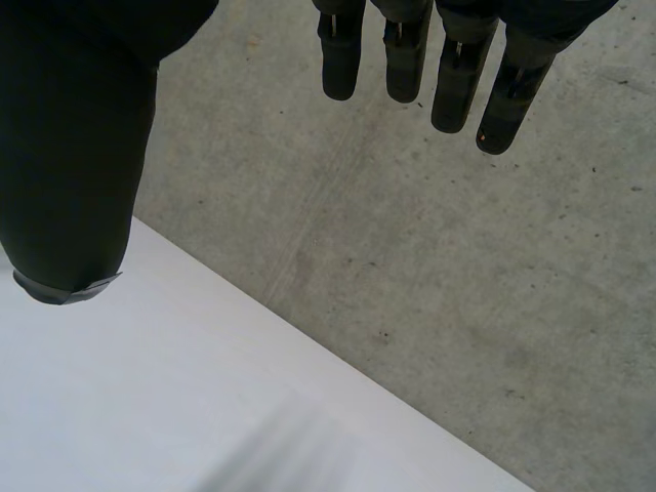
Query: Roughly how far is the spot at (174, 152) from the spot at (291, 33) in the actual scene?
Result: They're about 31.3 centimetres apart.
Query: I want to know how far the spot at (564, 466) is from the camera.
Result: 58.3 centimetres from the camera.
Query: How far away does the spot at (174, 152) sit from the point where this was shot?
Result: I'd estimate 78.7 centimetres.
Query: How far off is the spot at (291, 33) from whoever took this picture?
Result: 70.0 centimetres.
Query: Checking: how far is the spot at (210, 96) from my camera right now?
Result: The depth is 75.7 centimetres.
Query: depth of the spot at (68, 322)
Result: I'd say 42.2 centimetres.
